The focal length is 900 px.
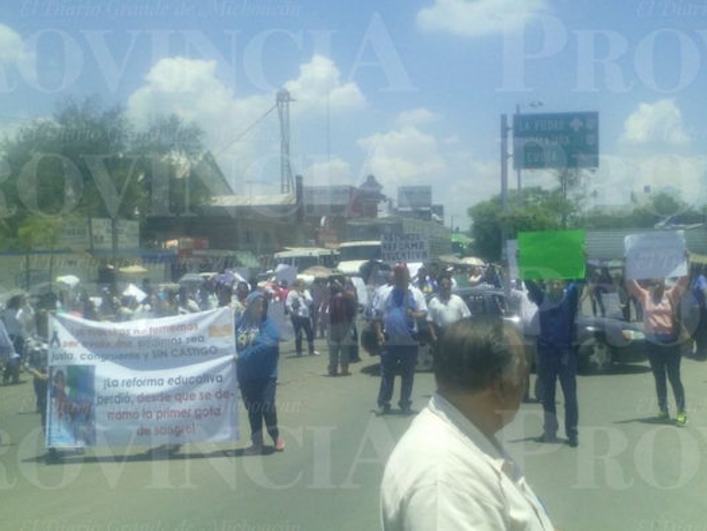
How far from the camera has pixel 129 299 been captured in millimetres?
20622

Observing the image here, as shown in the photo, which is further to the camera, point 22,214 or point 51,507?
point 22,214

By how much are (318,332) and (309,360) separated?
284 inches

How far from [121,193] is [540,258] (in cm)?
3564

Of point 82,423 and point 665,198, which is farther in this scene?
point 665,198

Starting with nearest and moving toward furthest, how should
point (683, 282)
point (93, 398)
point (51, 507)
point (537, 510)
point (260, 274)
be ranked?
1. point (537, 510)
2. point (51, 507)
3. point (93, 398)
4. point (683, 282)
5. point (260, 274)

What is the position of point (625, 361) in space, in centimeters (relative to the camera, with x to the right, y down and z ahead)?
(491, 174, 1633)

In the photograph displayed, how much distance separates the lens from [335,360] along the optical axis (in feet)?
56.4

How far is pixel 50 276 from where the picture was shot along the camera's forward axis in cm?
3107

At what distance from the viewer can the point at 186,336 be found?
9408 mm

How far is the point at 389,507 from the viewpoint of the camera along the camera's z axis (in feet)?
8.08

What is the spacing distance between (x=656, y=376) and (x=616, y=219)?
56.3m

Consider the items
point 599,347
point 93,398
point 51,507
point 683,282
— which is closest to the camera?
point 51,507

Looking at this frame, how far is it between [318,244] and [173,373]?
57.6 metres

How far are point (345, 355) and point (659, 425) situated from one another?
24.4 ft

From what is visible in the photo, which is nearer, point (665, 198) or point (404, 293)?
point (404, 293)

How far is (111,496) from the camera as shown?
7930 millimetres

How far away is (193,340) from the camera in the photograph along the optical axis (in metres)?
9.42

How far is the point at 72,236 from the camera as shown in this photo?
4242 cm

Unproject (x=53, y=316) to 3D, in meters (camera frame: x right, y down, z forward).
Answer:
(-3.17, 0.53, 9.52)

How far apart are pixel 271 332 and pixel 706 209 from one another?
159ft

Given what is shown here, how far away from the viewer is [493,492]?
244 cm

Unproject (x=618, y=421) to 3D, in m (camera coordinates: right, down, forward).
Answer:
(3.23, 1.89, 11.00)
